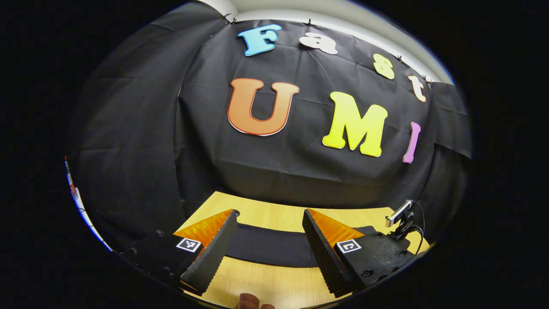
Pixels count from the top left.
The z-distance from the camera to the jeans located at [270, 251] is 12 inches.
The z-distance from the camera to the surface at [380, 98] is 20 inches.
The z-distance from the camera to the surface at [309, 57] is 19 inches.
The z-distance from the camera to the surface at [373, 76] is 19 inches.
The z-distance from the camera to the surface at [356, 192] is 25 inches.
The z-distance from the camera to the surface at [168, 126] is 20 inches.
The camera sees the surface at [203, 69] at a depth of 18 inches.
